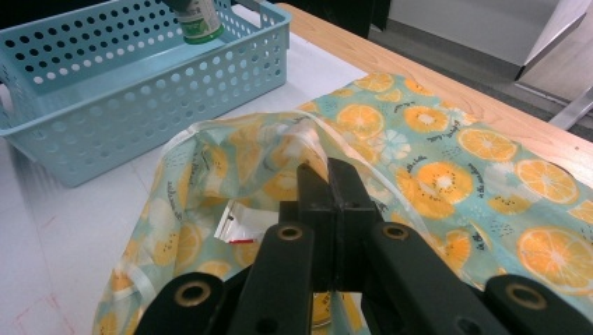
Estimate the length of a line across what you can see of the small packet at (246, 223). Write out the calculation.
True size ≈ 2.5 cm
Edge pixels: (242, 242), (251, 208)
Size in the image = √((251 - 242)² + (242 - 208)²) = 35 px
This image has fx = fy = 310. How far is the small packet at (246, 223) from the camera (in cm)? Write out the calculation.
Depth = focal length · true size / size in the image = 310 · 2.5 / 35 = 22.1 cm
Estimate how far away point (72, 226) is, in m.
0.266
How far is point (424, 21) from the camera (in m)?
1.568
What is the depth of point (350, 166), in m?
0.122
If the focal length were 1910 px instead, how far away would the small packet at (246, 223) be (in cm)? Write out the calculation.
Depth = focal length · true size / size in the image = 1910 · 2.5 / 35 = 136.4 cm
